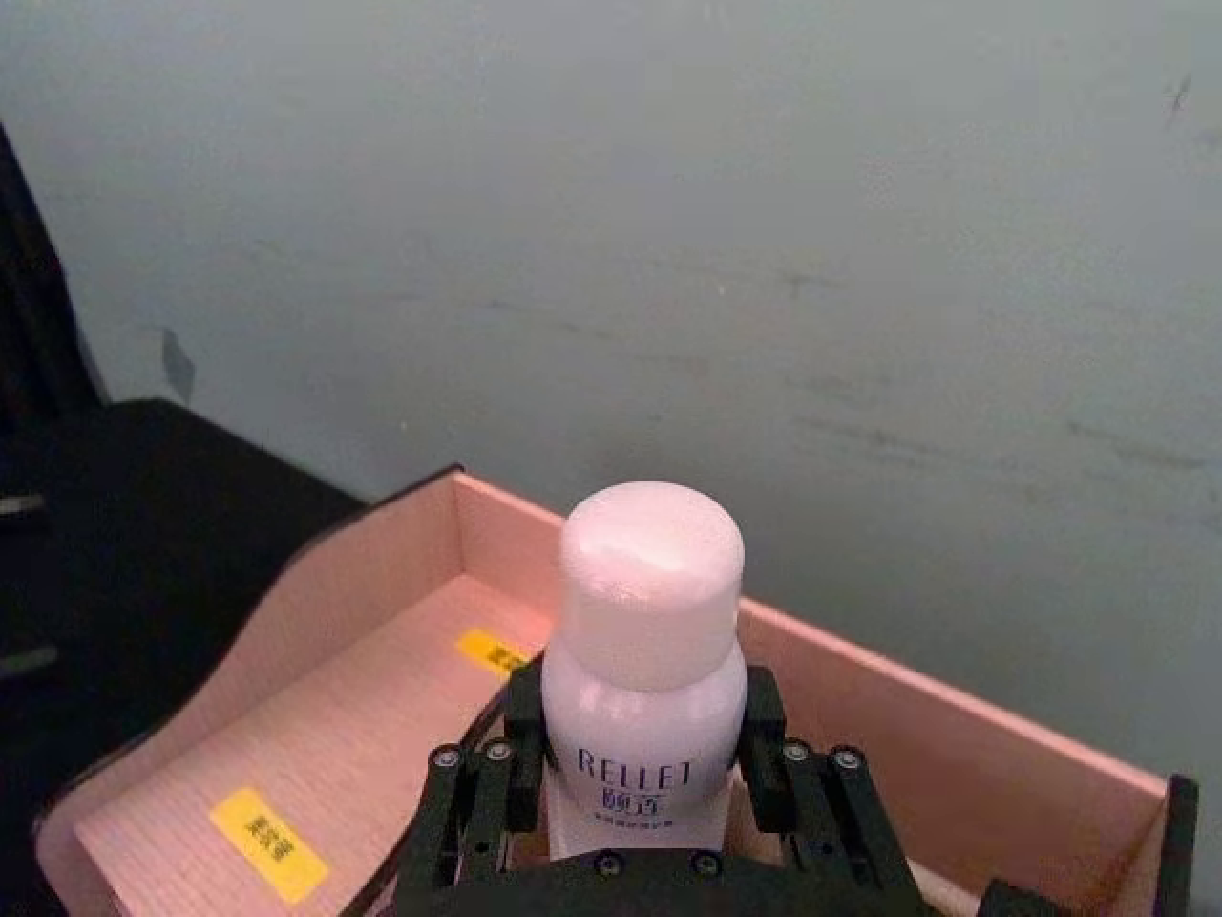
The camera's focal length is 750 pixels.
I'd like to know the width of the lid. Answer in metres.
0.031 meters.
